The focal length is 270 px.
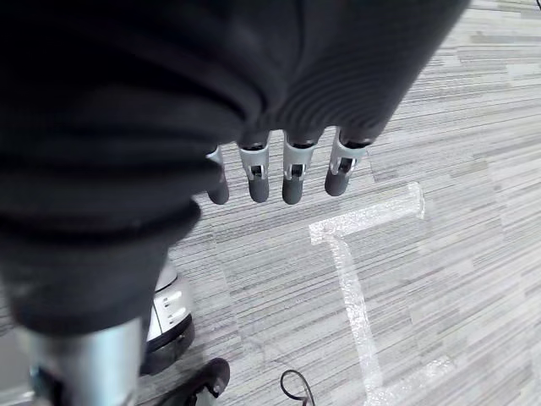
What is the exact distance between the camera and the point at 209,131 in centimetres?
6.3

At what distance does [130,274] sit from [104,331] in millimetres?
30

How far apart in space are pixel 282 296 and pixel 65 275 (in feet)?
1.71

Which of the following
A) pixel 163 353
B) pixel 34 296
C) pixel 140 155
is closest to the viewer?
pixel 140 155

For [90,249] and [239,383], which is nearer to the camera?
[90,249]

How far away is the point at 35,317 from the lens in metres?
0.09

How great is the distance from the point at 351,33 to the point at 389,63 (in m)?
0.02

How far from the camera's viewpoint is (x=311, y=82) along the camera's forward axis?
0.07m

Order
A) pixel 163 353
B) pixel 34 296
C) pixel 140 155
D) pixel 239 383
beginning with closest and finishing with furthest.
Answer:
pixel 140 155, pixel 34 296, pixel 163 353, pixel 239 383

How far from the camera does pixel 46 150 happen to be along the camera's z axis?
6.7 cm

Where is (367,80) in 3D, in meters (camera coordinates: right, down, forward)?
(0.029, -0.036, 0.071)

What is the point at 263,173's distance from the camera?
186 millimetres

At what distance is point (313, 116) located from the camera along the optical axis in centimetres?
8.3

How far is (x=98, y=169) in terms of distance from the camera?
0.06 metres

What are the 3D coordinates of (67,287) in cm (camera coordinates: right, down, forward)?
(-6.0, 2.2, 8.4)

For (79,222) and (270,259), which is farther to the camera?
(270,259)

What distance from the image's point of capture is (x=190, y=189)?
72 millimetres

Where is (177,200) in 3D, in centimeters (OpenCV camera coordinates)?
(-2.2, -0.4, 7.2)

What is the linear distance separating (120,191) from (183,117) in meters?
0.03

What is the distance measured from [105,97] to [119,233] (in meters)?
0.04

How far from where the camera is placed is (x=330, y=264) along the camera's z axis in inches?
23.51

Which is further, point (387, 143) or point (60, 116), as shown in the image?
point (387, 143)

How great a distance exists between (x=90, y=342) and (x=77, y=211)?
0.06 m
